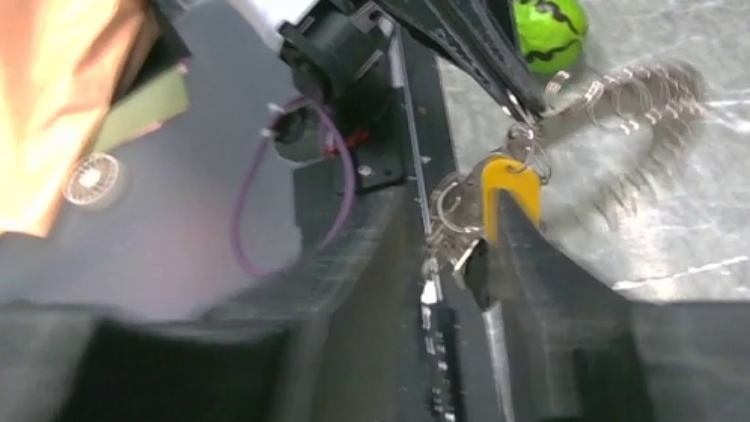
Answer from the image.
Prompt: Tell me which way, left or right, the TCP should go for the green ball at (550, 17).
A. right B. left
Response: A

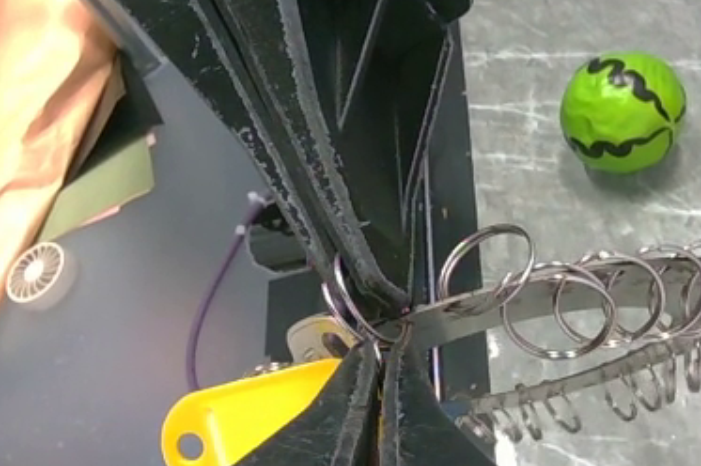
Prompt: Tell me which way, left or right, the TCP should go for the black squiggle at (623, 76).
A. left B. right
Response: B

